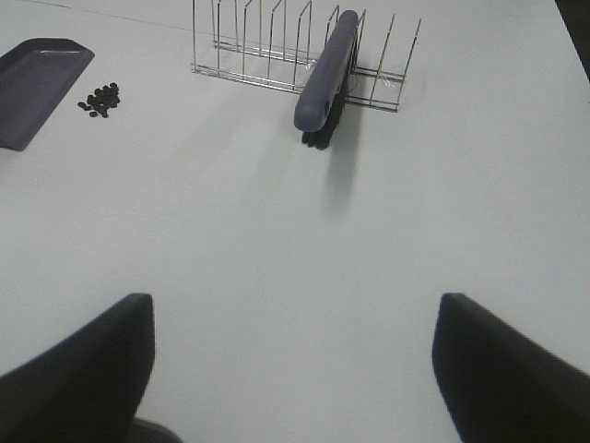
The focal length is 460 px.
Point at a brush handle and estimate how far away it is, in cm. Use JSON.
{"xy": [312, 110], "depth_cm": 39.2}
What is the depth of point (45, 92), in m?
0.596
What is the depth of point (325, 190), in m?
0.517
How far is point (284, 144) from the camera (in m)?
0.566
